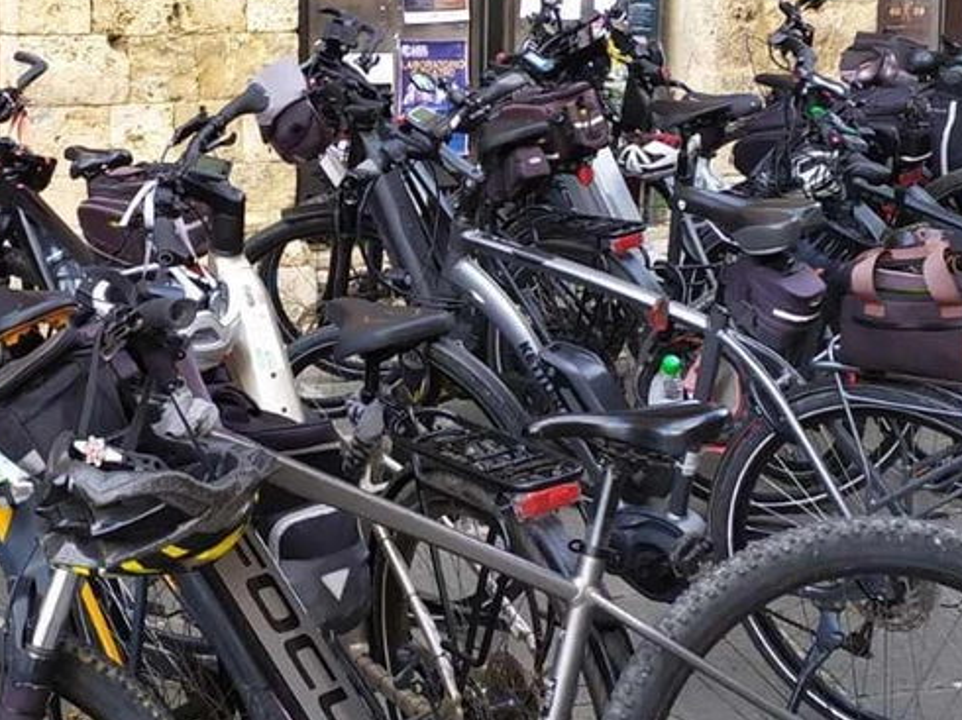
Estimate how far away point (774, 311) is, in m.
3.19
